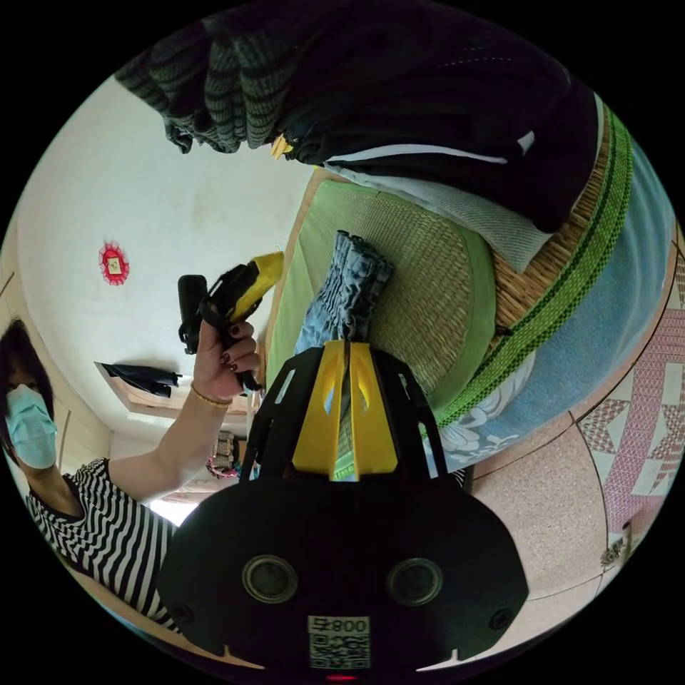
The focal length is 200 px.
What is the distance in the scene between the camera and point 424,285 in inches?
6.75

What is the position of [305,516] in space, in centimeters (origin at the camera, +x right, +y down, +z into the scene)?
(-1.1, 4.3, 4.0)

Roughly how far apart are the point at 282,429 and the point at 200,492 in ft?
13.45

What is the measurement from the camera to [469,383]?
0.412ft

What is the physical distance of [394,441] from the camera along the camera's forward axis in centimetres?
6.7

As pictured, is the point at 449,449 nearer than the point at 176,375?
Yes

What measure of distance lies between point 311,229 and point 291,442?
0.73m

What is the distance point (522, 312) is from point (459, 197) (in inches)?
3.26

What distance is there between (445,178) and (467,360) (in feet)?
0.42

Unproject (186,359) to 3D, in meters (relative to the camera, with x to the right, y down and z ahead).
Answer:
(-1.427, 0.103, 1.452)

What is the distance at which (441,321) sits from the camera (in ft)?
0.50

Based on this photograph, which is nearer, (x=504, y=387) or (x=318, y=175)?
(x=504, y=387)

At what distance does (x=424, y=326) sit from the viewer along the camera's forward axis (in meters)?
0.17

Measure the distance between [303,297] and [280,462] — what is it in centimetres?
55.3

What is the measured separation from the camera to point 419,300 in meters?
0.18

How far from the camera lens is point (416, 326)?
17.7cm

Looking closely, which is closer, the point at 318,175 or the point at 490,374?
the point at 490,374

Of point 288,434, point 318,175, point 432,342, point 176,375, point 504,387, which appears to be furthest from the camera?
point 176,375

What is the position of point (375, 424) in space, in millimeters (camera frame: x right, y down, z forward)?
(11, 29, 73)

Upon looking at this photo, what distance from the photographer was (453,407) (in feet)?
0.44

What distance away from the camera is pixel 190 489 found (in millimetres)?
2265

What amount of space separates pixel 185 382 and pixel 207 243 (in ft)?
5.14

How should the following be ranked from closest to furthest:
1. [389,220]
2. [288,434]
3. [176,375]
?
[288,434]
[389,220]
[176,375]
